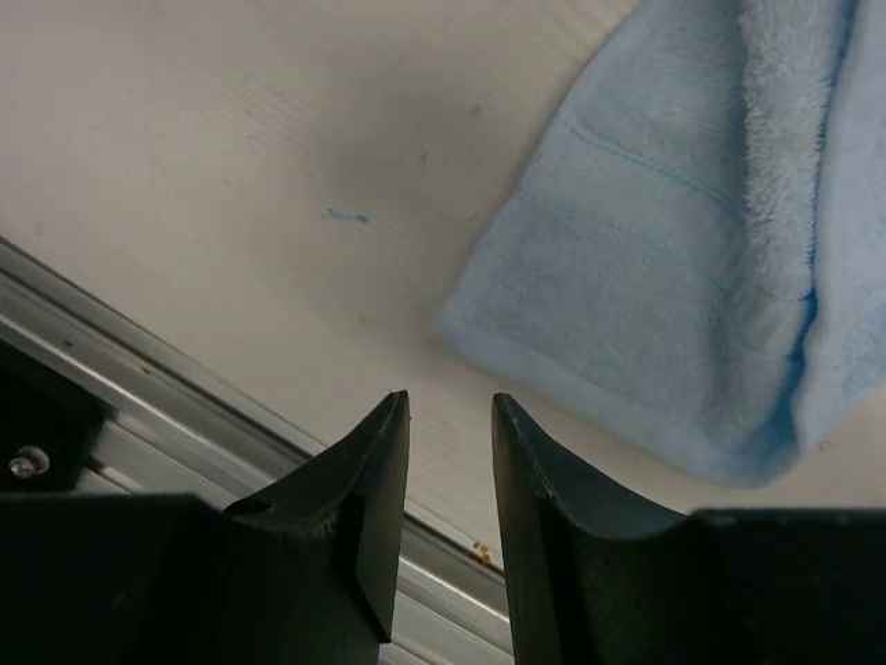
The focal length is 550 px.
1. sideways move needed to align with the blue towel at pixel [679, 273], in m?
right: 0.073 metres
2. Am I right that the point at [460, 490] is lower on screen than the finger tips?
yes
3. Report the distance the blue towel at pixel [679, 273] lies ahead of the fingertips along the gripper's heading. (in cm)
4.6 centimetres
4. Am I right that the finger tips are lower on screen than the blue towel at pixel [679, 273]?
yes
